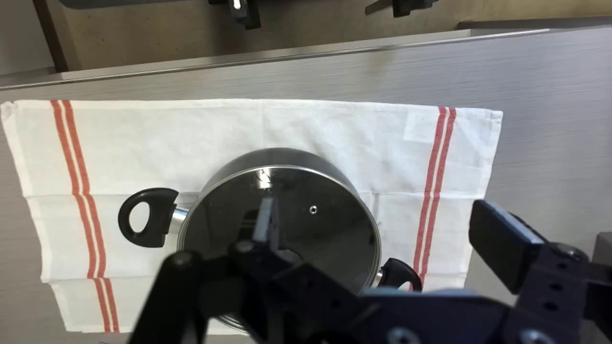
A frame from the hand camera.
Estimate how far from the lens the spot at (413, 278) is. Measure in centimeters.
45.2

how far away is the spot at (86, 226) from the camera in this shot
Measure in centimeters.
54.4

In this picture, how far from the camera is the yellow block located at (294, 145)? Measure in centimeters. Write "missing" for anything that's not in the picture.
missing

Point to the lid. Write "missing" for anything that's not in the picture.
(330, 238)

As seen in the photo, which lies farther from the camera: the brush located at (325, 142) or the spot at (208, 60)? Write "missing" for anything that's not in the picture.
missing

